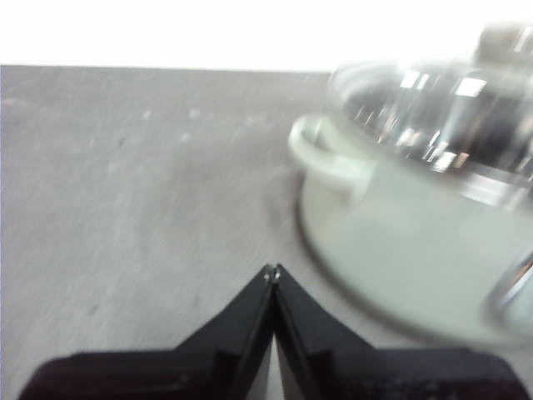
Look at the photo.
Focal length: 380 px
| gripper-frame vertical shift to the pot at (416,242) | Down 3.4 centimeters |
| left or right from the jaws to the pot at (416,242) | Right |
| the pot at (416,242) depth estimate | 23.4 centimeters |
